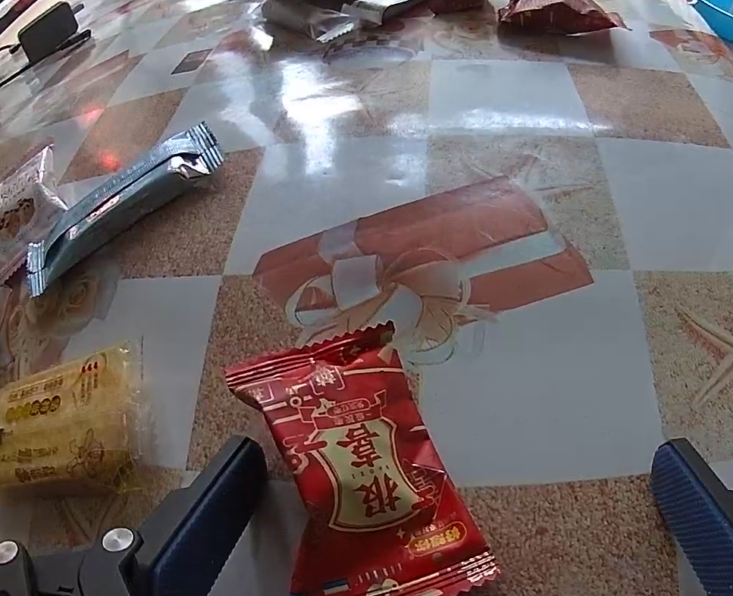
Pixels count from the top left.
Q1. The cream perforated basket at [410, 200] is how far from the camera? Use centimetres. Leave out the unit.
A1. not in view

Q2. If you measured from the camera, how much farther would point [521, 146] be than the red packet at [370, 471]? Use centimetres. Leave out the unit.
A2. 6.7

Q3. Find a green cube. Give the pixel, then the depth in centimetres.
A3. no green cube visible

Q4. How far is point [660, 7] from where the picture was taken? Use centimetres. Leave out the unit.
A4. 22.2

